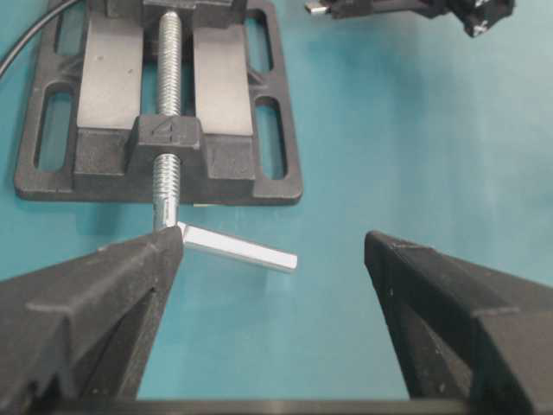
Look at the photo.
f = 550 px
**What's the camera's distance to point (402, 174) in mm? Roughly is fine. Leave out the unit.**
363

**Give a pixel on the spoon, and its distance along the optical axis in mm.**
not in the image

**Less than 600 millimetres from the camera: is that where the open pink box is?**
open pink box not found

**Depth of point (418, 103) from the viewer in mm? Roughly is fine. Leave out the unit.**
407

